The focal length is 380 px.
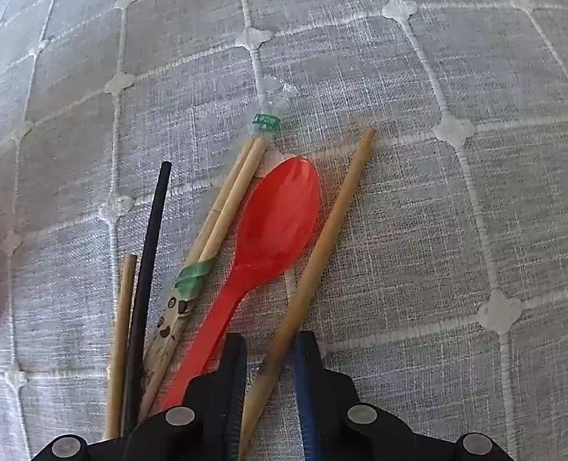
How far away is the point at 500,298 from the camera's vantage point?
114 millimetres

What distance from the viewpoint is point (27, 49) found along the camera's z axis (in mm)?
199

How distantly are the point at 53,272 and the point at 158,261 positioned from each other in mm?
59

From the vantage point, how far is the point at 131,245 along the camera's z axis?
0.479 feet

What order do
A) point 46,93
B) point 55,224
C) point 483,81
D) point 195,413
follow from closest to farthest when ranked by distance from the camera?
point 195,413
point 483,81
point 55,224
point 46,93

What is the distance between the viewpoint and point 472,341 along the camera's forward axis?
0.369ft

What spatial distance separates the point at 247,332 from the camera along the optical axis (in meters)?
0.128

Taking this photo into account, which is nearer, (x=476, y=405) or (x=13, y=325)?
(x=476, y=405)

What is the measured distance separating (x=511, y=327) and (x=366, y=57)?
4.77 inches

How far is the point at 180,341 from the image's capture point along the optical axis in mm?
130

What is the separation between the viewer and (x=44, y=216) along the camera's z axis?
0.160m

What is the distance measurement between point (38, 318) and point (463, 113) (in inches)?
8.17

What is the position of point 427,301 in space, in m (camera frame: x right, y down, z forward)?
(0.049, 0.024, 0.120)

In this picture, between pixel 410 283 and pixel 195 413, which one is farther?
pixel 410 283

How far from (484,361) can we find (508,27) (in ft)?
0.492

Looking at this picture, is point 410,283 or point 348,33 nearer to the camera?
point 410,283

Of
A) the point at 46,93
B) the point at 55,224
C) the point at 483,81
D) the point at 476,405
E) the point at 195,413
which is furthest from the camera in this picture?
the point at 46,93

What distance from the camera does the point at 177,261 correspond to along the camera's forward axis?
141 mm

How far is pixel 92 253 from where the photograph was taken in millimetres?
149

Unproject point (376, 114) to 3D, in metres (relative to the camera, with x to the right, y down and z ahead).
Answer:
(0.036, -0.046, 0.140)

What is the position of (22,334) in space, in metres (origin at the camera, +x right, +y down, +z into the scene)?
(-0.129, 0.050, 0.147)

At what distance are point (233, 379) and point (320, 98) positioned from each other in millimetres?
110

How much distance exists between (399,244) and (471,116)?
0.203 ft
